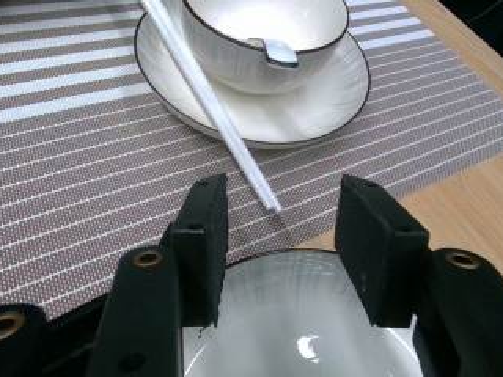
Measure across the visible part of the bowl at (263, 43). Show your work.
True size ≈ 9.2 cm
Edges: (190, 47), (335, 47)
Apparent size = 335 − 190 = 145 px
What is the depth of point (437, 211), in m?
0.252
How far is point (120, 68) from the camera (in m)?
0.266
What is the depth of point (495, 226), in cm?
25.5
